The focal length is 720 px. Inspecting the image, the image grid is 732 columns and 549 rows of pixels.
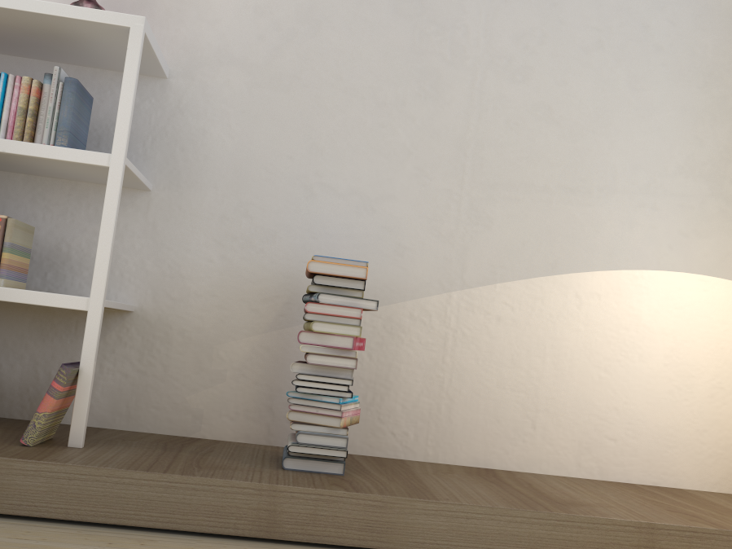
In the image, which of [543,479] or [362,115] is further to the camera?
[362,115]

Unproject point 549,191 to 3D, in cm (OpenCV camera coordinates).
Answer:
(74, -33, 293)

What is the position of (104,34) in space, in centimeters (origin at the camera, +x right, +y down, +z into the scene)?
(-88, -81, 244)

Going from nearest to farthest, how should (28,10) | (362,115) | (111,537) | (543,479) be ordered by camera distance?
(111,537) < (28,10) < (543,479) < (362,115)

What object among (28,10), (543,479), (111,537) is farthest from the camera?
(543,479)

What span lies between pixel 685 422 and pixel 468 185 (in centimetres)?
130

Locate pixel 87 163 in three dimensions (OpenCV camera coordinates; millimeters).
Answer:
(-887, -354, 2306)

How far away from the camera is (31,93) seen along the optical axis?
237cm

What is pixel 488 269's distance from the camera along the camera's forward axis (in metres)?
2.88

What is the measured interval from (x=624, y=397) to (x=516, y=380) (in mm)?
447

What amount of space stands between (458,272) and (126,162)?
1.30 metres

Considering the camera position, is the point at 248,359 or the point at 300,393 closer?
the point at 300,393

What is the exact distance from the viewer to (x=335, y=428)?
7.67ft

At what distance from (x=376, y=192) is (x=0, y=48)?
150 centimetres

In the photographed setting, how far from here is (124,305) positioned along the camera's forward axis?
2553 millimetres

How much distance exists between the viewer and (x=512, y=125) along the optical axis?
294 cm

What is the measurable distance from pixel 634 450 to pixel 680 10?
1.84 metres

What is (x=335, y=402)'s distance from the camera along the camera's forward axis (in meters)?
2.33

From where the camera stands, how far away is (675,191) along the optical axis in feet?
9.79

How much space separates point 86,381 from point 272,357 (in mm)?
727

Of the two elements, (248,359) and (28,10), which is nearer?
(28,10)

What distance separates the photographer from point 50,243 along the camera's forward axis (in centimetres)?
272

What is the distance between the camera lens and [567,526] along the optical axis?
211 centimetres
